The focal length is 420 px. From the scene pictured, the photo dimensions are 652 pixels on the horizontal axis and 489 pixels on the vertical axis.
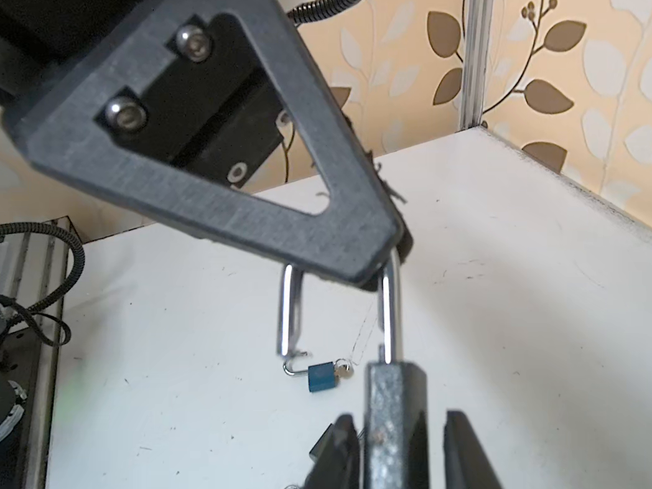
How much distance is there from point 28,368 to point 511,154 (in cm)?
71.2

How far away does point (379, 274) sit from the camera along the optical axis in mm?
88

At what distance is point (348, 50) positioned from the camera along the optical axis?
691 mm

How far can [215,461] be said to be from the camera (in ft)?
1.281

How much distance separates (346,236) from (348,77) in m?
0.693

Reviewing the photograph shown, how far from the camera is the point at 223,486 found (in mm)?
375

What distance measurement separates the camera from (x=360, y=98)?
29.52 inches

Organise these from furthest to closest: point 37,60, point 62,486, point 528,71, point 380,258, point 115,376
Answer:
point 528,71 → point 115,376 → point 62,486 → point 37,60 → point 380,258

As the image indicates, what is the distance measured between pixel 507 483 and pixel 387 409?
12.76 inches

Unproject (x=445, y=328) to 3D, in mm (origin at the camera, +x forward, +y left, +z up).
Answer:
(451, -133, -85)

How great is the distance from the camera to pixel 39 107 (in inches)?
4.01

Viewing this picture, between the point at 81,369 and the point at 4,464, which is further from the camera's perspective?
the point at 81,369

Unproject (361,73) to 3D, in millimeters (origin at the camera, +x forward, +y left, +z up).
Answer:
(725, -67, 288)

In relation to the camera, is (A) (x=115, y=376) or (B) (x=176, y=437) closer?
(B) (x=176, y=437)

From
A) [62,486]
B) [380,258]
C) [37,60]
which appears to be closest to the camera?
[380,258]

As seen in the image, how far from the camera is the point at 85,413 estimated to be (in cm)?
44.4

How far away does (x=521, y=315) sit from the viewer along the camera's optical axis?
44.8cm

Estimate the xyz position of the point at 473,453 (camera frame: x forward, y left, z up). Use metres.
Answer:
(0.079, -0.028, -0.036)

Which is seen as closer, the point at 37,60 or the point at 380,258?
the point at 380,258

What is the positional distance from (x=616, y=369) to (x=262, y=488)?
0.340 meters

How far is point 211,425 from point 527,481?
273mm

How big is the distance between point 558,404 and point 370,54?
584 mm

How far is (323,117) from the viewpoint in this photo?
0.089m
